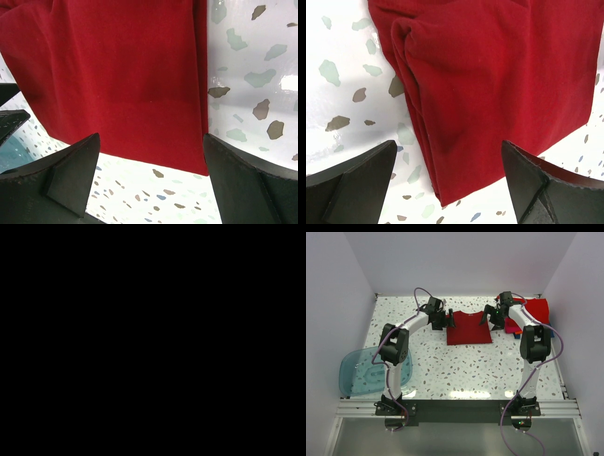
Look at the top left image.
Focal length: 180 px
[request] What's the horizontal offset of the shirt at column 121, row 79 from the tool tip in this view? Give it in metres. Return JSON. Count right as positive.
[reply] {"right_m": -0.030}
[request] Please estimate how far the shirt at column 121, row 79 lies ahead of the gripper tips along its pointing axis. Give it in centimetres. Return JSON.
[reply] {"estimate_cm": 6.3}
